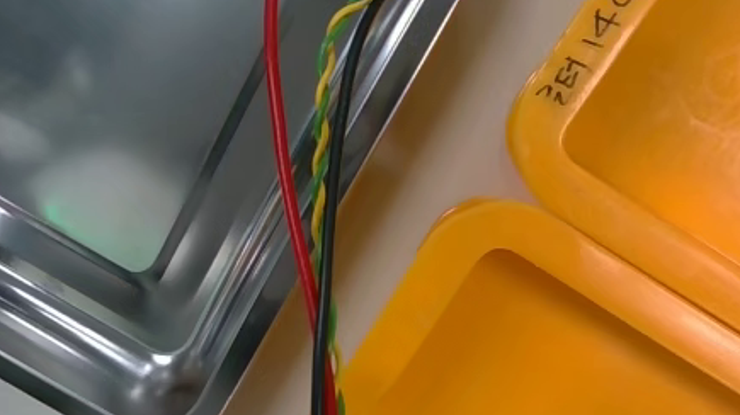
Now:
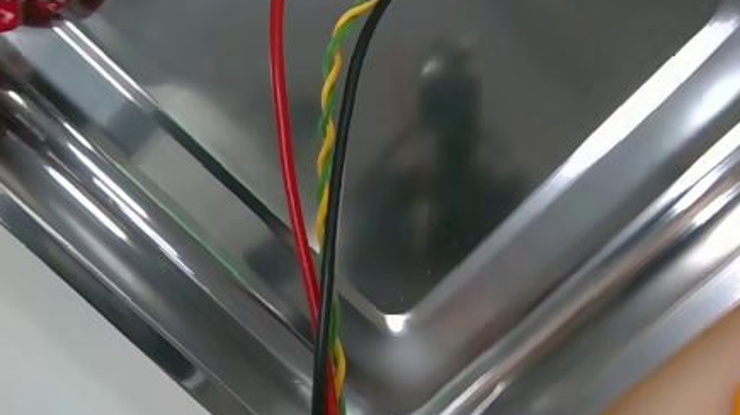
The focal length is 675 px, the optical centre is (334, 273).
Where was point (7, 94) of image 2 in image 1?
out of view
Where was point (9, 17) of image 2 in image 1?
out of view
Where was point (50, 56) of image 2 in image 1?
out of view
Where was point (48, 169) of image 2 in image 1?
out of view
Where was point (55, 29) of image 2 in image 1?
out of view
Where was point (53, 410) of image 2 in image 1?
out of view
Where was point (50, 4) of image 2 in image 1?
out of view
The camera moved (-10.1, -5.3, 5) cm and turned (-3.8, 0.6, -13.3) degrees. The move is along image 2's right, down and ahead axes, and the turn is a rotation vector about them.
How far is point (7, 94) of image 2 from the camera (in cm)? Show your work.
In image 1: out of view, so can't triangulate
Depth ≈ 23.2 cm
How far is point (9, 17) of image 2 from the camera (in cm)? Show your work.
In image 1: out of view, so can't triangulate
Depth ≈ 21.1 cm
